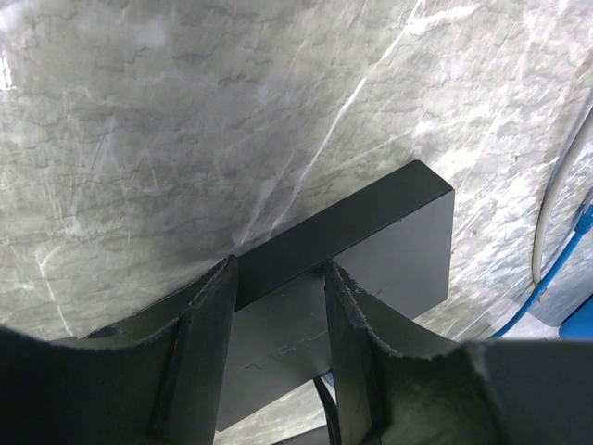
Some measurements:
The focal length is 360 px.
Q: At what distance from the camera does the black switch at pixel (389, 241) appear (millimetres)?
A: About 156mm
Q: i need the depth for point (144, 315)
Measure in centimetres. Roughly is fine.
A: About 9cm
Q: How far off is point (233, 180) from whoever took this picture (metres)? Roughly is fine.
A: About 0.13m
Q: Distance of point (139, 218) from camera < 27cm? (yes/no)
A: Yes
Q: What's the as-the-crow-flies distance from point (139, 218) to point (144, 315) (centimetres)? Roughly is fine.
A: About 5cm
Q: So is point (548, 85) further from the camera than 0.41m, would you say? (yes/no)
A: No
